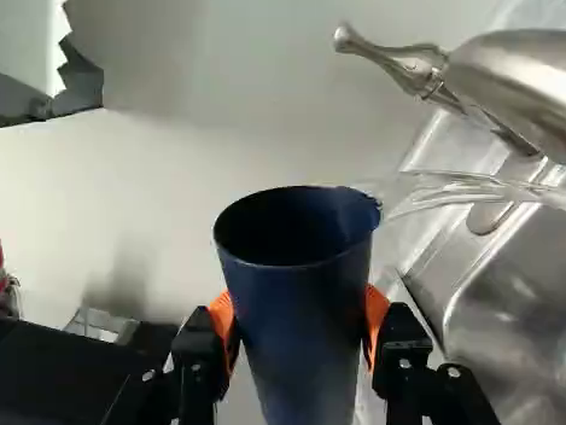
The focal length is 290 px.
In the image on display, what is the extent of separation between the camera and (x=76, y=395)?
0.346m

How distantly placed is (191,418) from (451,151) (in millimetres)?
447

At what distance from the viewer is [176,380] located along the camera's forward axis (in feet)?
0.384

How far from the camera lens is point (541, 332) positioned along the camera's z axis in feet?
1.050

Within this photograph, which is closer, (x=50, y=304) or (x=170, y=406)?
(x=170, y=406)

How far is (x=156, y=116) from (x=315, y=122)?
0.735 ft

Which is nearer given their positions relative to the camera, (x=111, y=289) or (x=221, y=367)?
(x=221, y=367)

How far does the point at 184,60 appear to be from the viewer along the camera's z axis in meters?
0.399

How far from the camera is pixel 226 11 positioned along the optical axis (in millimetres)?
375

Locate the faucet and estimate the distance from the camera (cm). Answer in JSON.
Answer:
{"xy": [559, 85], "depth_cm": 11.9}

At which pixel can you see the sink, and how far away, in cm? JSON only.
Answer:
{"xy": [529, 338], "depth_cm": 31.8}

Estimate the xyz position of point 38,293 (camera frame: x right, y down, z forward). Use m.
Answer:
(-0.479, 0.161, 0.570)

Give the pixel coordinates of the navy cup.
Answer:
(302,326)

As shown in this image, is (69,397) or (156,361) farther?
(156,361)

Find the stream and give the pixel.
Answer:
[517, 190]

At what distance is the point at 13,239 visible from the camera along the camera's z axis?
52.5cm

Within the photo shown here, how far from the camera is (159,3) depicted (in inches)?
14.74

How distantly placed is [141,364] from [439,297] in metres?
0.440

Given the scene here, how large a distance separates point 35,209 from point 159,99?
0.296 metres

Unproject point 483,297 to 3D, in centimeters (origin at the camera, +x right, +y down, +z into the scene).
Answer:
(25.0, 10.6, 33.6)

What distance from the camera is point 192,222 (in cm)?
49.6
